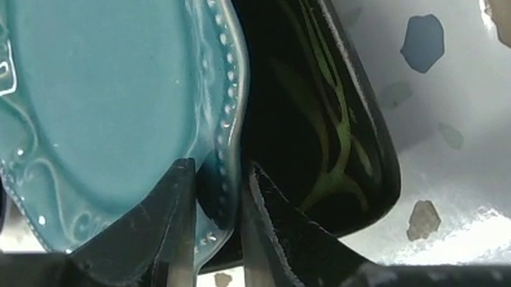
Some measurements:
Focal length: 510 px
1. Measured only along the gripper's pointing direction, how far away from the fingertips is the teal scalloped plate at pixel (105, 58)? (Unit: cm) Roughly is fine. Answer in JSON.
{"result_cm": 6}
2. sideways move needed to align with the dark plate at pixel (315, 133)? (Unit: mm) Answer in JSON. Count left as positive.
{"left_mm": -28}
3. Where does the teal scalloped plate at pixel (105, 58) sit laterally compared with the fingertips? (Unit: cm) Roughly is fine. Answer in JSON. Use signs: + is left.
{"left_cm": 4}
